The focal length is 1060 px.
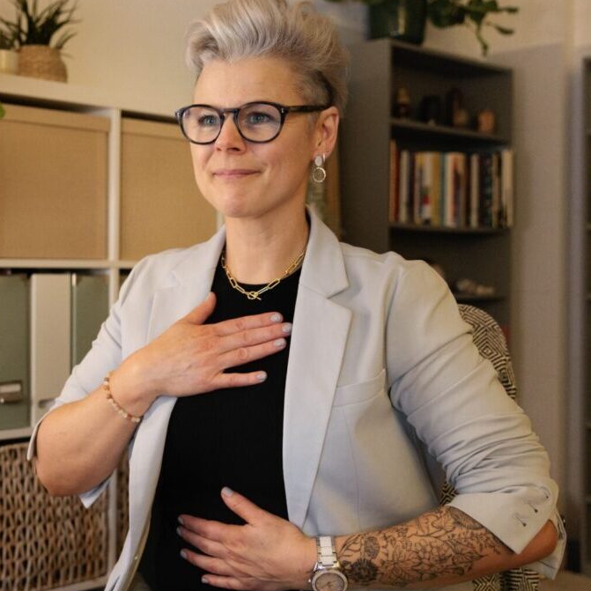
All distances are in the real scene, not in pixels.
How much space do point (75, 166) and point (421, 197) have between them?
1813mm

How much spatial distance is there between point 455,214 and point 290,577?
329 cm

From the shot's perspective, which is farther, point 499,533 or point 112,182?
point 112,182

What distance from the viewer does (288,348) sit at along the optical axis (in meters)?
1.56

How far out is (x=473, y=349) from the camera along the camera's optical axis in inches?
60.2

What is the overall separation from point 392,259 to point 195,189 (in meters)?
1.77

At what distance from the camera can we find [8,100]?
9.69 ft

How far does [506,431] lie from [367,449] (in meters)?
0.19

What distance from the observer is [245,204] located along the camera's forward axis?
63.3 inches

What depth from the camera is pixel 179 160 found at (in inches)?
129

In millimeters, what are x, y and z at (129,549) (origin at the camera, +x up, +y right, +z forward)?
(-368, -242, 1517)

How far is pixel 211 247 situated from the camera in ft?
5.65

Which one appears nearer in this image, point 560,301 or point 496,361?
point 496,361

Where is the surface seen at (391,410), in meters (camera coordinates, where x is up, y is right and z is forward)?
(-0.17, 0.14, 1.53)

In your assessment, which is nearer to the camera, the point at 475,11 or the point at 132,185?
the point at 132,185

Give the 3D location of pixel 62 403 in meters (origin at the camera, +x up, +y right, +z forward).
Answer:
(-0.17, -0.37, 1.66)

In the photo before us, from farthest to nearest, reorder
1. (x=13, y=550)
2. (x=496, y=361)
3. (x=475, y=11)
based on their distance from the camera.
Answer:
(x=475, y=11) → (x=13, y=550) → (x=496, y=361)

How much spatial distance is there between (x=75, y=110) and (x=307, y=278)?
5.82ft

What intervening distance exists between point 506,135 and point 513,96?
18 centimetres

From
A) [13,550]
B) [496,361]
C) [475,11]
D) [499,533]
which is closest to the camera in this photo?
[499,533]

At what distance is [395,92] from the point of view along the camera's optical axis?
4.51 m

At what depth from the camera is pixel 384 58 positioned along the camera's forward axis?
4.21 m

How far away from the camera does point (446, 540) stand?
54.7 inches
